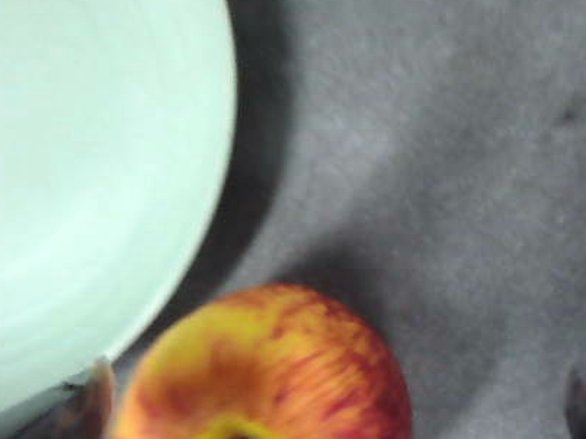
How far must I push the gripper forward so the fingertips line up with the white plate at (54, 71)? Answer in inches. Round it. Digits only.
4
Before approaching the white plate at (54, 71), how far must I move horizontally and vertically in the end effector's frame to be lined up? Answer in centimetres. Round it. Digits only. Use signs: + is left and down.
(+9, -5)
